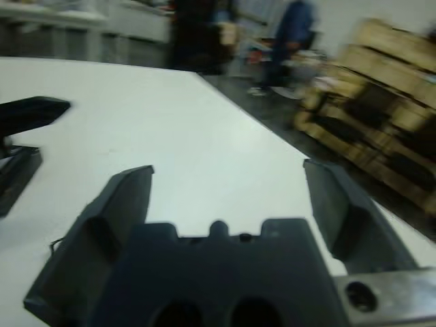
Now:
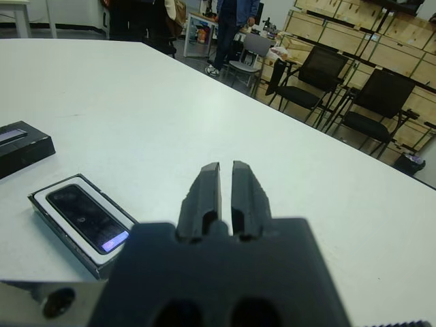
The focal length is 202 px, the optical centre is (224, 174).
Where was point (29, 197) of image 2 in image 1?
[54, 242]
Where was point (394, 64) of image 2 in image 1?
out of view
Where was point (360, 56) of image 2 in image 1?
[414, 96]
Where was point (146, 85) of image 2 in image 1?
[183, 120]
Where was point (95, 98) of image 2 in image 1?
[135, 132]
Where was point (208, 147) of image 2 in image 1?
[225, 196]
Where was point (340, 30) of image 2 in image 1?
[398, 68]
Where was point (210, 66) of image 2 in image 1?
[254, 87]
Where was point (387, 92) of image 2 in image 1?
out of view
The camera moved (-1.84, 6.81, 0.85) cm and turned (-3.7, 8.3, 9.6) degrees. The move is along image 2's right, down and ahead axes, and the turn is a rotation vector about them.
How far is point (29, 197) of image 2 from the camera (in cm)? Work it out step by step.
Same point in image 1: (54, 242)
Lens distortion: small
Without the rotation = (54, 242) rotated by (3.7, -8.3, -9.6) degrees = (18, 269)
Disparity in y = 269 - 197 = 72 px
Pixels from centre = 269 - 174 = 95 px
Depth = (focal length * move down - pixels from centre * move ahead) / disparity = (202 * 6.81 - 95 * 0.85) / 72 = (1375.62 - 80.75) / 72 = 1294.87 / 72 = 18.0 cm
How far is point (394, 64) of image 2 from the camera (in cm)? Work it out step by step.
Same point in image 1: out of view, so can't triangulate
Depth ≈ 177.2 cm
